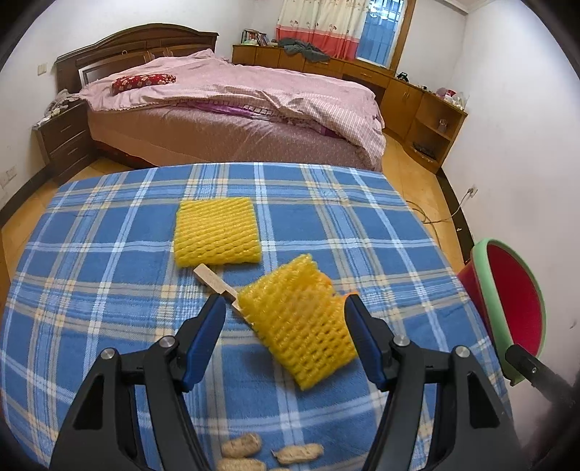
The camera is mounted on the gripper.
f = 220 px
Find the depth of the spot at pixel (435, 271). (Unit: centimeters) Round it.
22
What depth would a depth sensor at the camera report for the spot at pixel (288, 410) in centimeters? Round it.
11
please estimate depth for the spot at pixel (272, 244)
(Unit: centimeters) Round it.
21
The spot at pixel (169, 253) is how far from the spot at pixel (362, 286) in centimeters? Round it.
18
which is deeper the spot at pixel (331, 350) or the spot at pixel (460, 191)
spot at pixel (460, 191)
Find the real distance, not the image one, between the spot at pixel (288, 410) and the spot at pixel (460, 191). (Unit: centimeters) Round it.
197
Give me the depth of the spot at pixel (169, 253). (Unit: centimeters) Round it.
18
